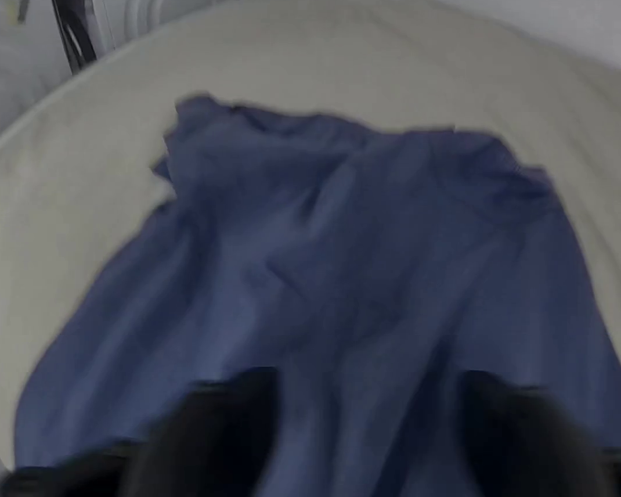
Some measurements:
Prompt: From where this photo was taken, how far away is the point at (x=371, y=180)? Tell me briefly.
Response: From the viewpoint of this photo, the point at (x=371, y=180) is 22.3 cm away.

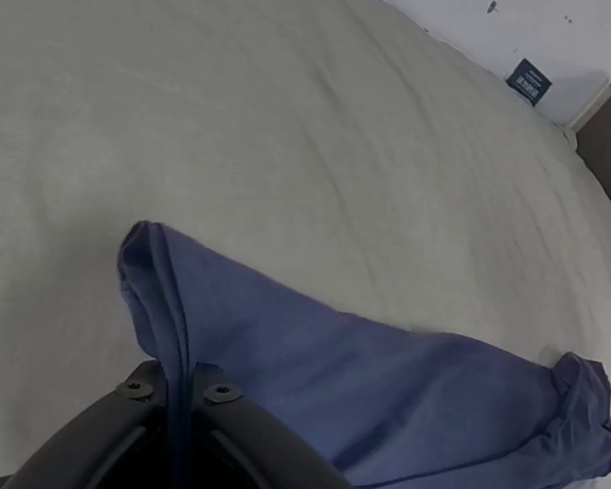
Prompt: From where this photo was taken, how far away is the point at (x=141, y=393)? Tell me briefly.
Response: From the viewpoint of this photo, the point at (x=141, y=393) is 8.7 cm away.

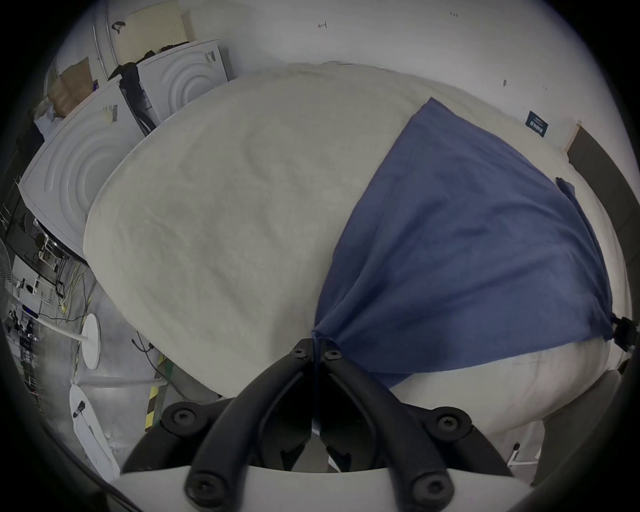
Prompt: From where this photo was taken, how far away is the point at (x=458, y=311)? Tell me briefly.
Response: From the viewpoint of this photo, the point at (x=458, y=311) is 11.2 cm away.

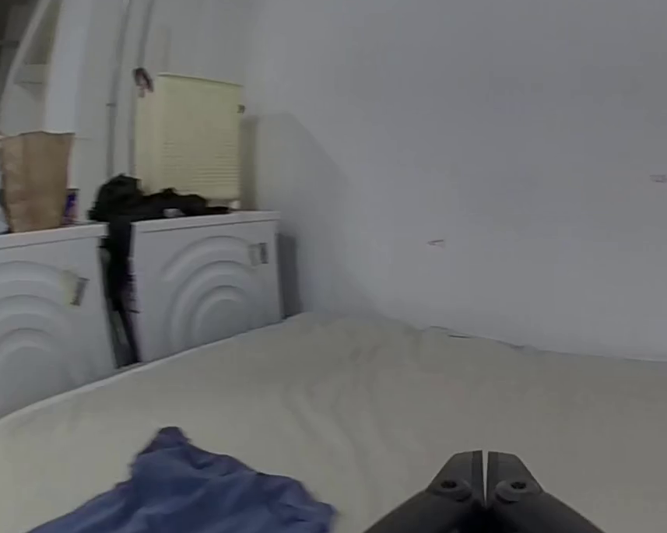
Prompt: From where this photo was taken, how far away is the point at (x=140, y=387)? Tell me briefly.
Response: From the viewpoint of this photo, the point at (x=140, y=387) is 92.2 cm away.

